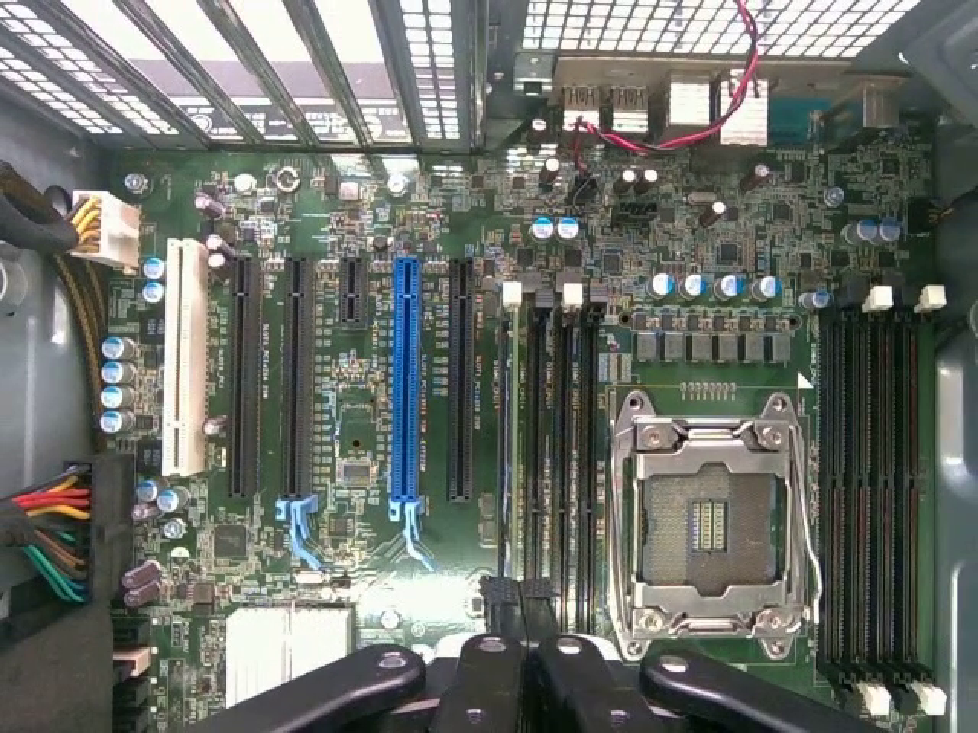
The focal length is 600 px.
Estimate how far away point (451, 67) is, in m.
0.171
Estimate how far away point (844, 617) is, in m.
0.234
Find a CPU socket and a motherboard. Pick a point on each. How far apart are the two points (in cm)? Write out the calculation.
CPU socket: pixel (711, 548), depth ≈ 23.2 cm
Motherboard: pixel (633, 382), depth ≈ 23.5 cm
Gap in the image plane ≈ 7.1 cm
Depth gap = 23.5 - 23.2 = 0.3 cm
Straight-line distance = sqrt(gap in the image plane^2 + depth gap^2) = sqrt(7.1^2 + 0.3^2) = 7.1 cm
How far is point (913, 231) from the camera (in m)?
0.238
